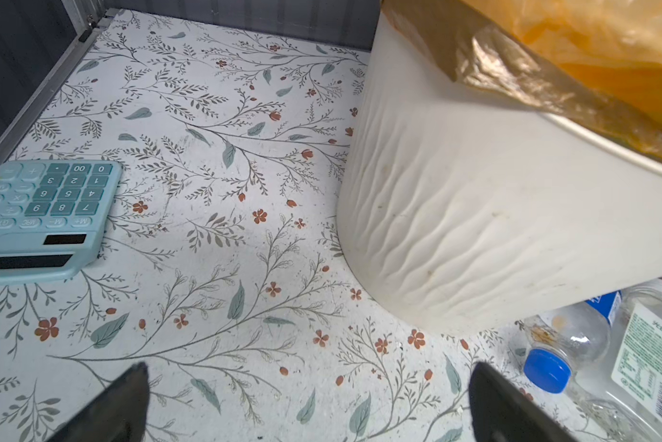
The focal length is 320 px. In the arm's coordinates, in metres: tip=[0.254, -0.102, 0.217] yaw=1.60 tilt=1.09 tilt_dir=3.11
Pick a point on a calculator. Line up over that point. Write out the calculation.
Calculator: pixel (27, 235)
Going straight down, the gripper lands at: (273, 425)
Error right in the picture ~ -0.230 m
Error up in the picture ~ 0.133 m
Picture right, in the arm's axes = (cos(yaw), sin(yaw)) = (cos(1.60), sin(1.60)) = (-0.029, 1.000)
Picture up, in the arm's axes = (-sin(yaw), cos(yaw)) = (-1.000, -0.029)
Move = error right * picture right + error up * picture up = -0.230 * (-0.029, 1.000) + 0.133 * (-1.000, -0.029) = (-0.126, -0.234) m
Goal = tip + move = (0.254, -0.102) + (-0.126, -0.234) = (0.128, -0.336) m
Distance to move = sqrt((-0.126)**2 + (-0.234)**2) = 0.266 m
Already lined up (within 0.02 m)? 0.266 >= 0.02, so no
